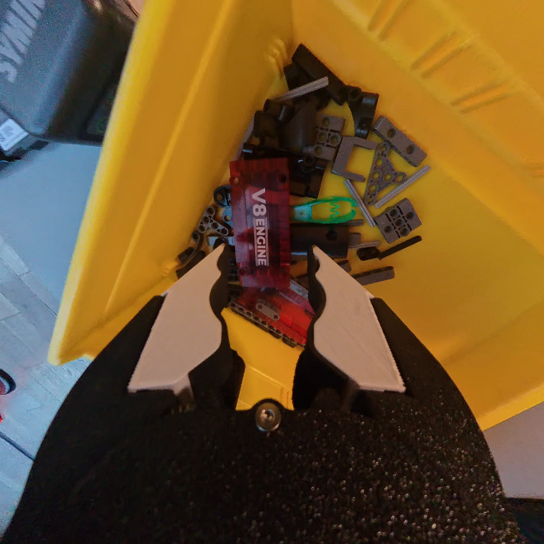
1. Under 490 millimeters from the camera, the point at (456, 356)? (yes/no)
Yes.
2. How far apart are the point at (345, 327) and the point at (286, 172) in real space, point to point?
106 millimeters.
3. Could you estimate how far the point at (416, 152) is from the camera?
142 millimeters.
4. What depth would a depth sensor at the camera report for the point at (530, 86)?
74 millimeters.
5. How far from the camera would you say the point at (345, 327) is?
80 millimeters.
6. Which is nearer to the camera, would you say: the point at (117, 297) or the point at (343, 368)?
The point at (343, 368).
